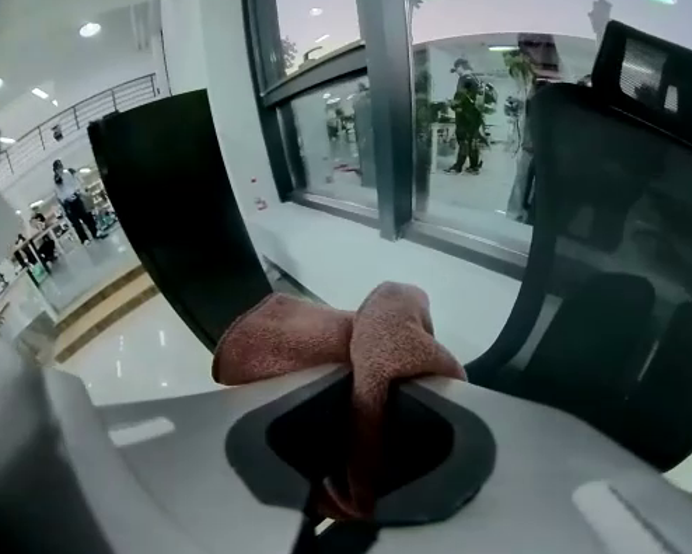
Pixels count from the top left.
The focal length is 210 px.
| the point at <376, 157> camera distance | 65.2 cm |
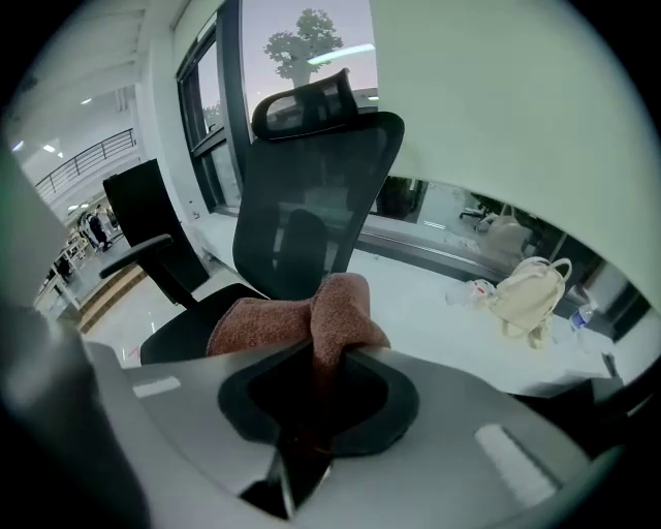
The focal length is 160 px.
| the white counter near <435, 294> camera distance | 50.2 cm |
